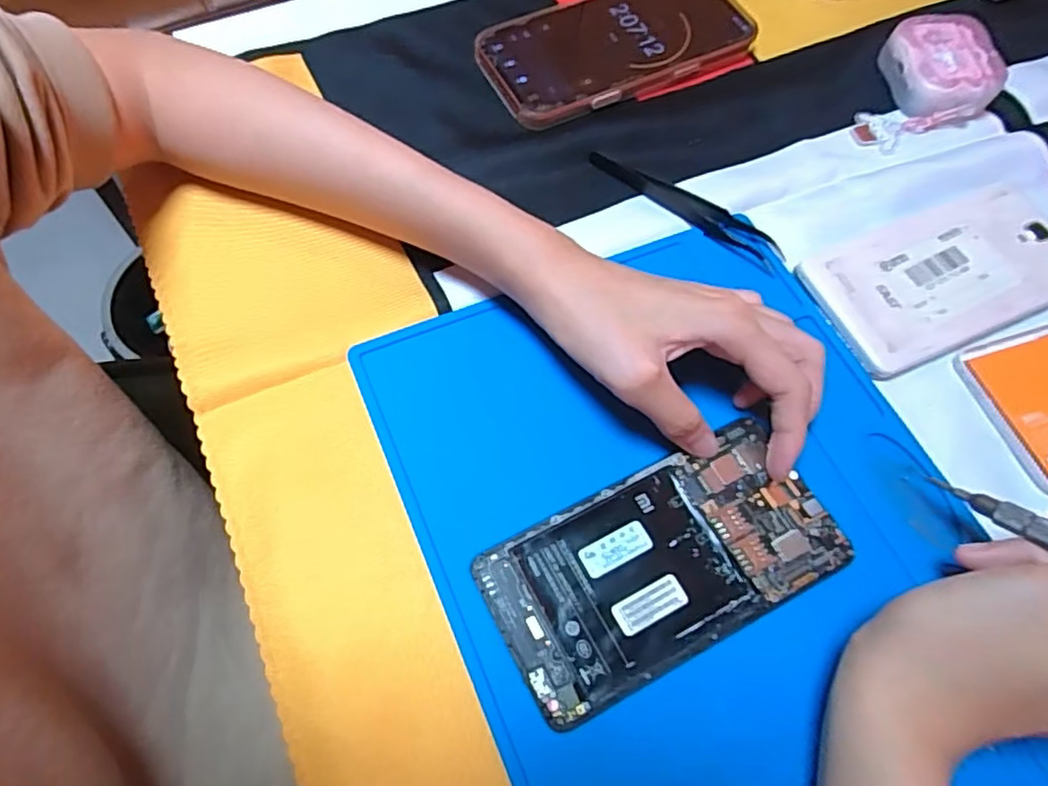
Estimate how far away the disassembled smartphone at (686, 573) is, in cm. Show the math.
Edge pixels: (510, 653), (807, 484)
Physical size parallel to the image plane ≈ 14.3 cm
Apparent size = √((807 - 510)² + (653 - 484)²) = 342 px
Focal length ≈ 640 px
Distance from the camera = focal length × physical size / apparent size = 640 × 14.3 / 342 = 26.8 cm
